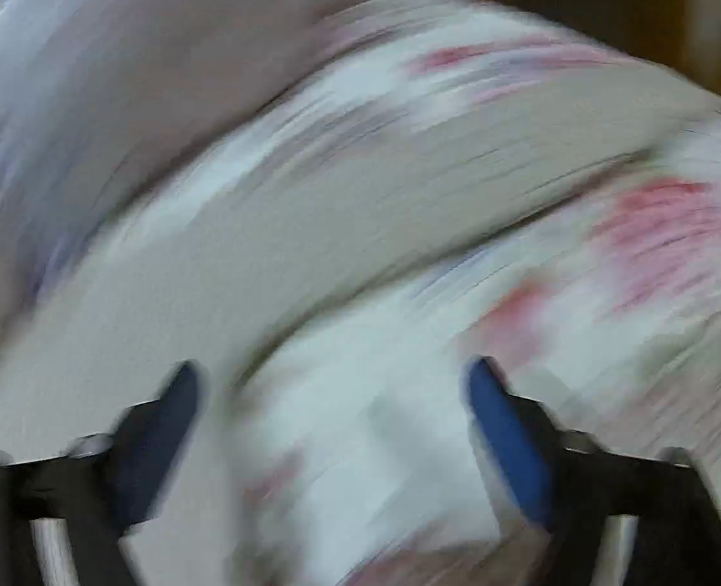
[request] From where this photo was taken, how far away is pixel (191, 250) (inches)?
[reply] About 11.0 in.
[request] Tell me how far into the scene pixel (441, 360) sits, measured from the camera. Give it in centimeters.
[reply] Somewhere near 16.2 cm.
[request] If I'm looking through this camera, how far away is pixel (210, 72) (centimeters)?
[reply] It's roughly 31.9 cm from the lens.
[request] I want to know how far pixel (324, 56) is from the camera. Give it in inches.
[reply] 14.9 in from the camera.
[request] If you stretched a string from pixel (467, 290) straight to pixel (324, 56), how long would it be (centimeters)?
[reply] About 33.9 cm.
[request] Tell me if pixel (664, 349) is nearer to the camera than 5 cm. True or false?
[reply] False.
